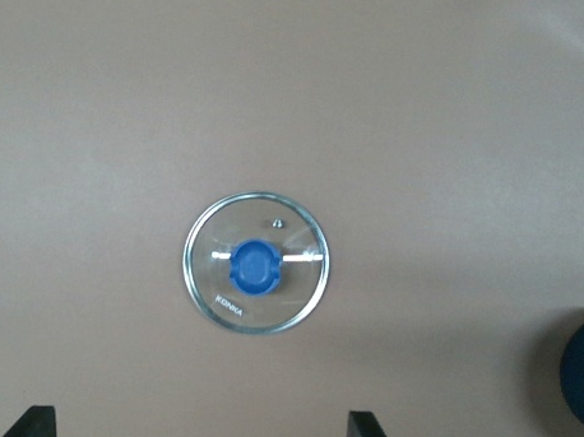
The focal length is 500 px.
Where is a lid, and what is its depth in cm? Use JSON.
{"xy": [258, 261], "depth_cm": 53.8}
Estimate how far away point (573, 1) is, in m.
0.566
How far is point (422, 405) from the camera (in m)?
0.594
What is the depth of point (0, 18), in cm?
59.8
